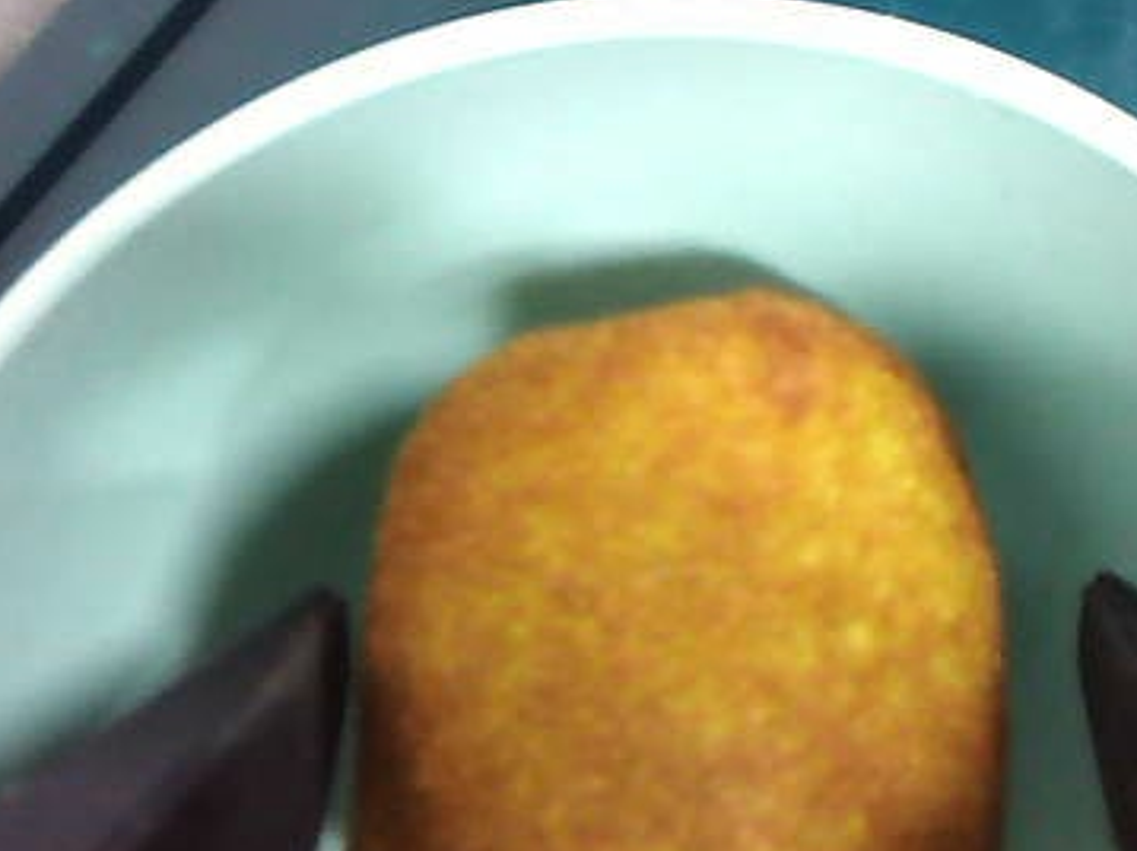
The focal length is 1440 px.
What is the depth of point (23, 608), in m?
0.108
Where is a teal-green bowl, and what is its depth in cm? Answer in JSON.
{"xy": [160, 341], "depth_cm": 11.1}
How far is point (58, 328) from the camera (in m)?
0.099
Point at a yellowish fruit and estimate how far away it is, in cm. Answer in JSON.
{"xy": [681, 674], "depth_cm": 10.7}
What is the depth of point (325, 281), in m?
0.124
